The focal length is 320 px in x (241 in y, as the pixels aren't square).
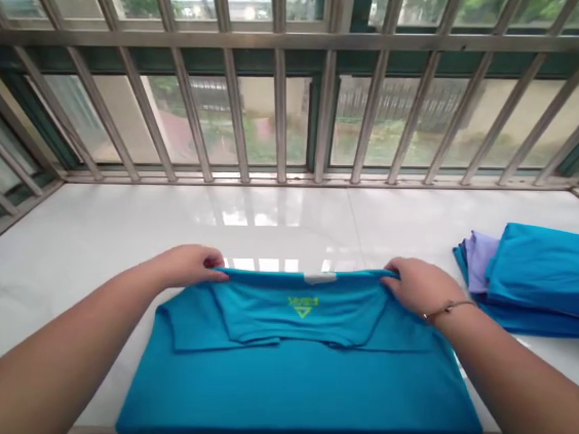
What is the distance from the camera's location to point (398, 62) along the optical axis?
25.32 inches

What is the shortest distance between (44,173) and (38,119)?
0.20 meters

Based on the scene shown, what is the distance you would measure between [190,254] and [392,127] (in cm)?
534.2

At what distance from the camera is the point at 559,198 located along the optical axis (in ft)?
2.88

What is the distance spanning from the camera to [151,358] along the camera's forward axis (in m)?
0.46

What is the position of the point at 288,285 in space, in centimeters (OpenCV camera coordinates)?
(-0.1, 15.3, 53.0)

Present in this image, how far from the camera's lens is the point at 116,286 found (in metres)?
0.37

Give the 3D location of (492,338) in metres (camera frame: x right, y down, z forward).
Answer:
(0.218, 0.172, 0.333)

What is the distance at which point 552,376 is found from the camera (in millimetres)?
294

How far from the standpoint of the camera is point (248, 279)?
0.54 meters

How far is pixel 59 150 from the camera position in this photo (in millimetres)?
873

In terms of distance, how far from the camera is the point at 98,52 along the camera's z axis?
0.68m

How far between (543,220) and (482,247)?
44.8cm

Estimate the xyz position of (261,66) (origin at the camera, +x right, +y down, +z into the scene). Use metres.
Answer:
(-0.059, -0.423, 0.693)

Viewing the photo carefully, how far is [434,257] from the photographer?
1011 millimetres
